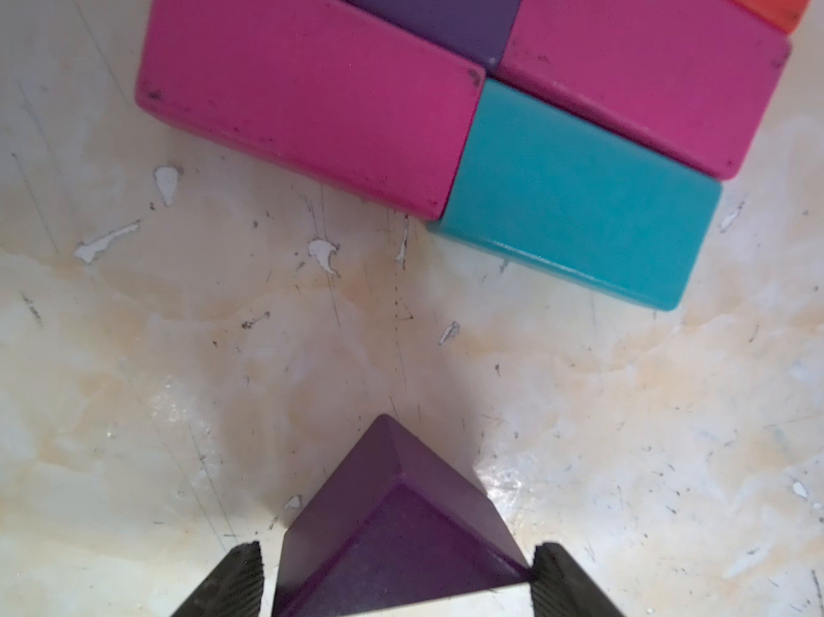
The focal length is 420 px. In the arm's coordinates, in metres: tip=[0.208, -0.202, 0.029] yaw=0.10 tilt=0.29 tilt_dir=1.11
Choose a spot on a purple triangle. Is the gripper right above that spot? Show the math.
Purple triangle: at (390, 537)
Spot straight below the gripper: (392, 570)
Gap right in the picture ≈ -0.002 m
Gap up in the picture ≈ 0.013 m
Picture right, in the arm's axes = (cos(yaw), sin(yaw)) = (cos(0.10), sin(0.10)) = (0.995, 0.100)
Picture up, in the arm's axes = (-sin(yaw), cos(yaw)) = (-0.100, 0.995)
Move = gap right · picture right + gap up · picture up = -0.002 · (0.995, 0.100) + 0.013 · (-0.100, 0.995) = (-0.003, 0.013) m
Target = tip + move = (0.208, -0.202) + (-0.003, 0.013) = (0.205, -0.189) m
Length of the move = √((-0.003)² + 0.013²) = 0.013 m
Lined up (within 0.02 m)? 0.013 < 0.02, so yes
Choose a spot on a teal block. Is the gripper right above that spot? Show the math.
Teal block: at (577, 216)
Spot straight below the gripper: (392, 570)
Gap right in the picture ≈ 0.042 m
Gap up in the picture ≈ 0.073 m
Picture right, in the arm's axes = (cos(yaw), sin(yaw)) = (cos(0.10), sin(0.10)) = (0.995, 0.100)
Picture up, in the arm's axes = (-sin(yaw), cos(yaw)) = (-0.100, 0.995)
Move = gap right · picture right + gap up · picture up = 0.042 · (0.995, 0.100) + 0.073 · (-0.100, 0.995) = (0.034, 0.077) m
Target = tip + move = (0.208, -0.202) + (0.034, 0.077) = (0.242, -0.125) m
Length of the move = √(0.034² + 0.077²) = 0.084 m
Lined up (within 0.02 m)? 0.084 ≥ 0.02, so no
